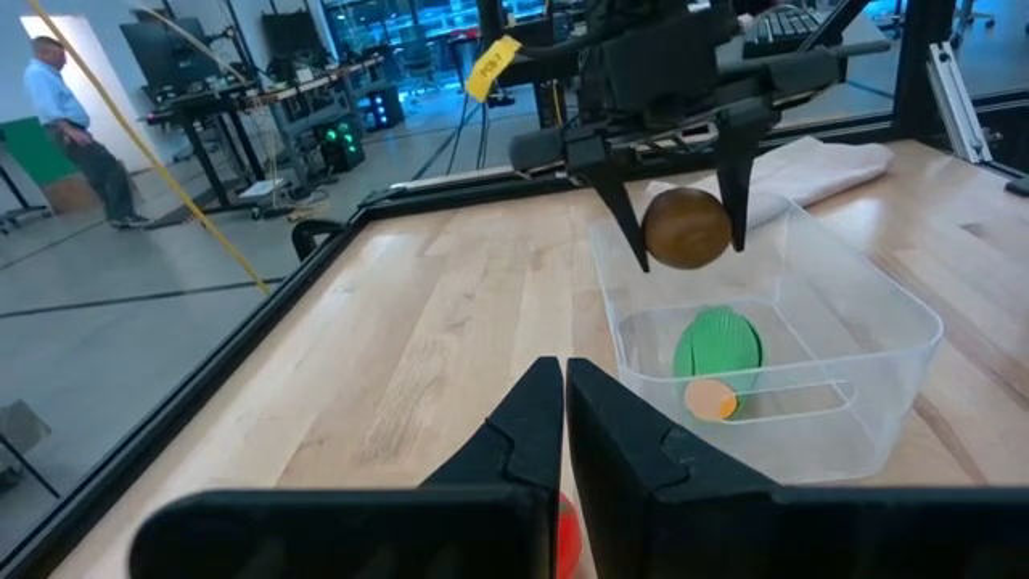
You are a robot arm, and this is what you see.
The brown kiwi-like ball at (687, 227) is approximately 5 cm in width.
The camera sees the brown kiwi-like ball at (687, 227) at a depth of 31 cm.
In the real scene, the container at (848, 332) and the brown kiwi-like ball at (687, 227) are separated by 12 cm, point to point.
